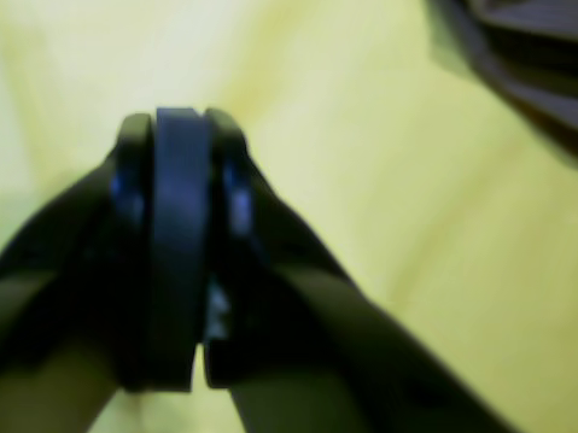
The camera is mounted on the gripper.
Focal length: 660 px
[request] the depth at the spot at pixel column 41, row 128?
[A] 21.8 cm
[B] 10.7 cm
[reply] A
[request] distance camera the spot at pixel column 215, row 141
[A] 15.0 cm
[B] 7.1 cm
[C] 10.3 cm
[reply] C
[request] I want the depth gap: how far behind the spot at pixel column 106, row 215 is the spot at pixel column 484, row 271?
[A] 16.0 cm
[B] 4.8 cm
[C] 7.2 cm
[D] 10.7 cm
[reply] A
